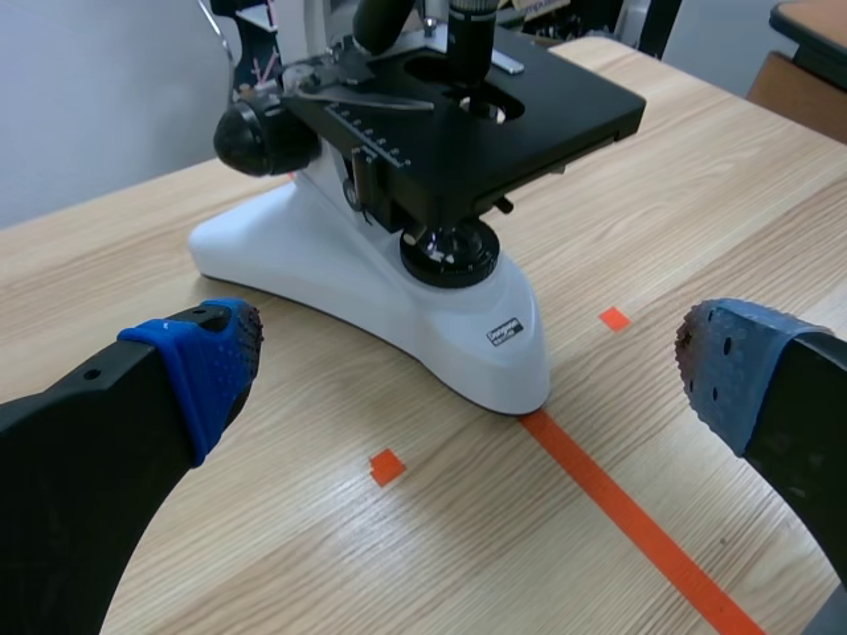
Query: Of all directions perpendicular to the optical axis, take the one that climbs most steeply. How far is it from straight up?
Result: about 49°
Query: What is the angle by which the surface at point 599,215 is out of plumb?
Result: about 90°
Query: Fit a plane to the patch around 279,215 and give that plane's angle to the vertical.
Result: about 73°
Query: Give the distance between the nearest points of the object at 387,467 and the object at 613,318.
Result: about 19.9 centimeters
